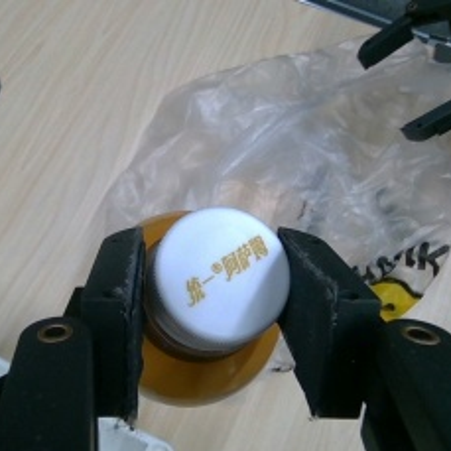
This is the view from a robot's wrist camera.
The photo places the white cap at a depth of 90 mm.
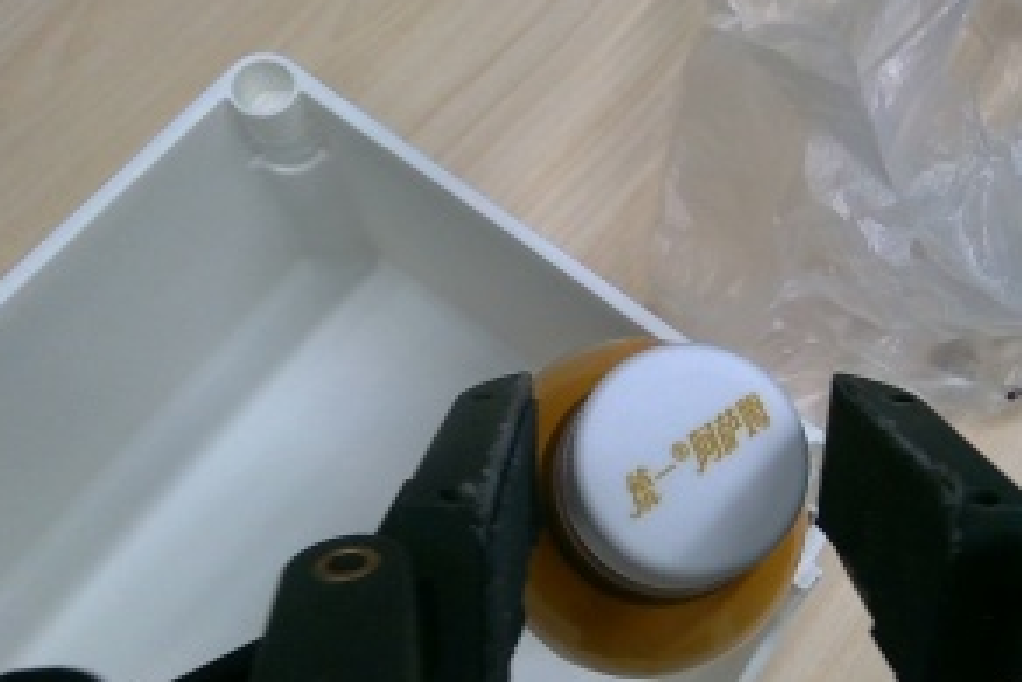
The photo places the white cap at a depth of 88 mm.
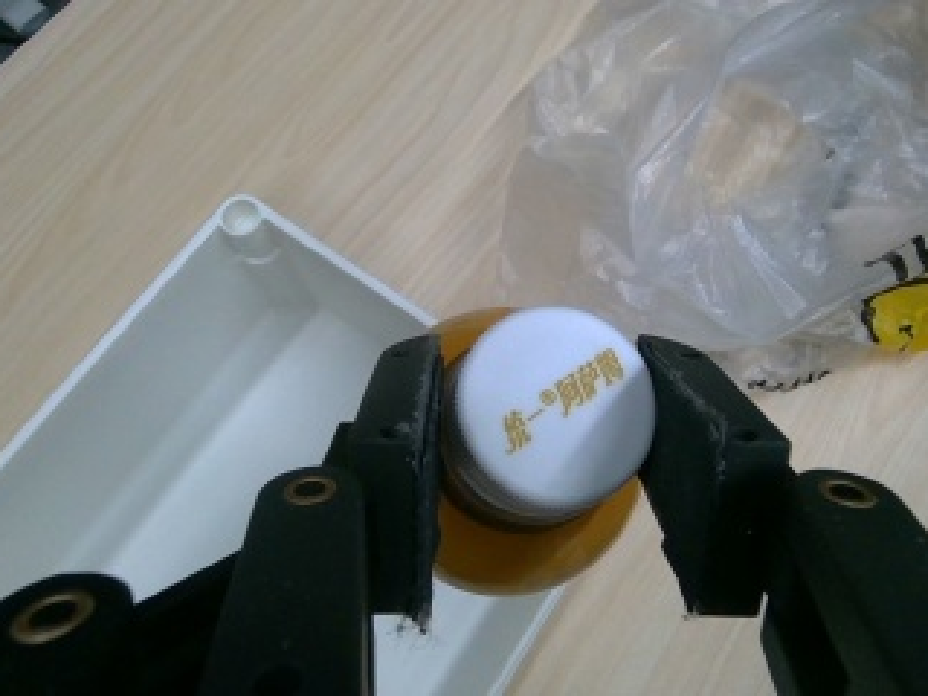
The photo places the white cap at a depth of 89 mm.
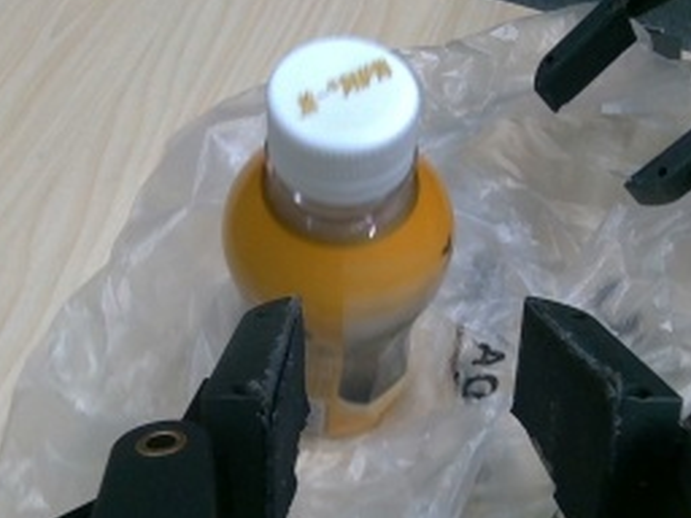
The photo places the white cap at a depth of 110 mm.
